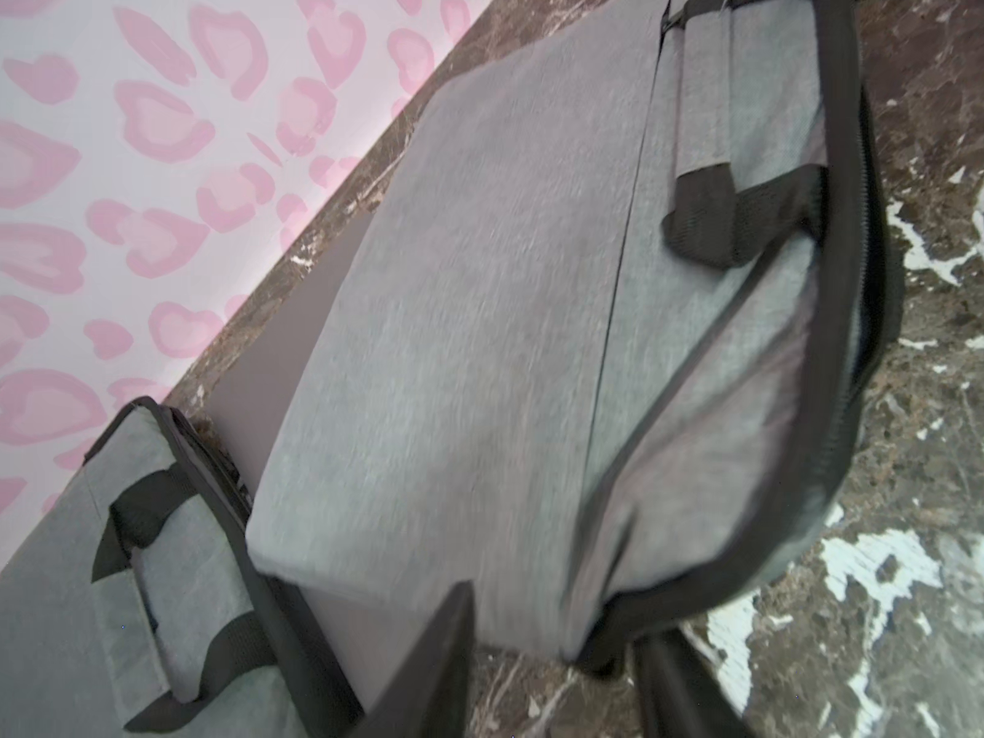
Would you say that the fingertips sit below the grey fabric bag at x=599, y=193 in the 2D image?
yes
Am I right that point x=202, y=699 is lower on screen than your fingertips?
yes
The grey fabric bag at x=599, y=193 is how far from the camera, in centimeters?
17.3 cm
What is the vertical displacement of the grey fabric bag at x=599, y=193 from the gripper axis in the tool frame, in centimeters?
up 7.1 cm
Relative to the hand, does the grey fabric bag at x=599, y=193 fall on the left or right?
right
